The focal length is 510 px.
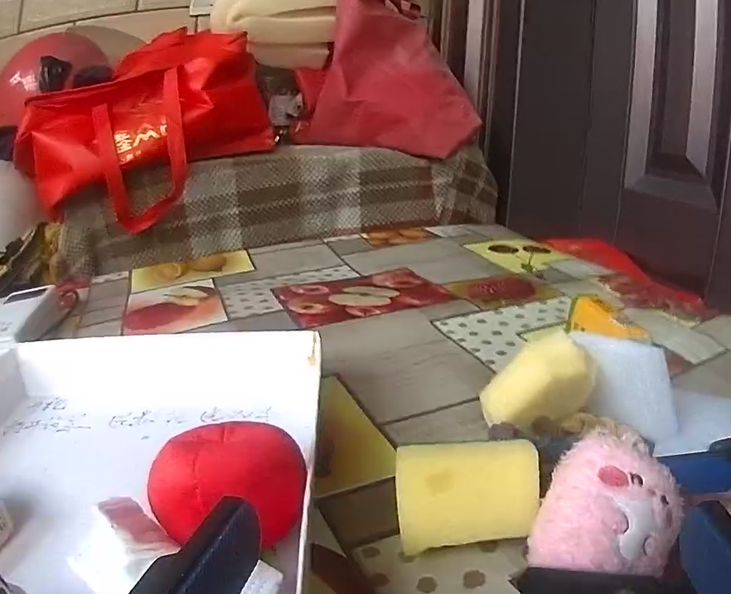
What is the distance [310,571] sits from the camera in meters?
0.192

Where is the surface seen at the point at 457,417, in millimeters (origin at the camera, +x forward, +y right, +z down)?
(303, 56, 74)

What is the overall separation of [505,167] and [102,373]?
2.580 feet

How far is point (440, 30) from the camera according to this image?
3.274ft

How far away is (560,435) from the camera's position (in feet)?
0.805

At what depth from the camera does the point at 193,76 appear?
2.269 feet

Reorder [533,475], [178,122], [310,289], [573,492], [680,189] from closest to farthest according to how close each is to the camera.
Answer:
[573,492], [533,475], [310,289], [178,122], [680,189]

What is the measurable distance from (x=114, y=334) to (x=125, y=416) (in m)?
0.168

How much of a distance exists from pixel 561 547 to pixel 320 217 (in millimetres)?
718

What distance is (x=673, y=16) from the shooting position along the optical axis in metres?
0.679

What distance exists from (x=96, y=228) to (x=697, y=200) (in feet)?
3.129

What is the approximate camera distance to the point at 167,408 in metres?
0.314

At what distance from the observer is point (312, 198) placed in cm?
80.8

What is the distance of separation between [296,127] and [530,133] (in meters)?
0.429

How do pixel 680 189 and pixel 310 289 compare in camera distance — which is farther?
pixel 680 189

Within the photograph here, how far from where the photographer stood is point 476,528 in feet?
0.611

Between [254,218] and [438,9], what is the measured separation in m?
0.637

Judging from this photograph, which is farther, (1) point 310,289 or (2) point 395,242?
(2) point 395,242

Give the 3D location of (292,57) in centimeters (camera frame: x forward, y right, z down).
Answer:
(86.0, -14.9, -43.8)

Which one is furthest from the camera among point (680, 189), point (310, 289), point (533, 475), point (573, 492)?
point (680, 189)

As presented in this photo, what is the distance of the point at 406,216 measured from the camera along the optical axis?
83.9cm

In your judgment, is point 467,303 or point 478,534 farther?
point 467,303

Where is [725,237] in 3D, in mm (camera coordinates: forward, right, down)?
(647, 548, -113)
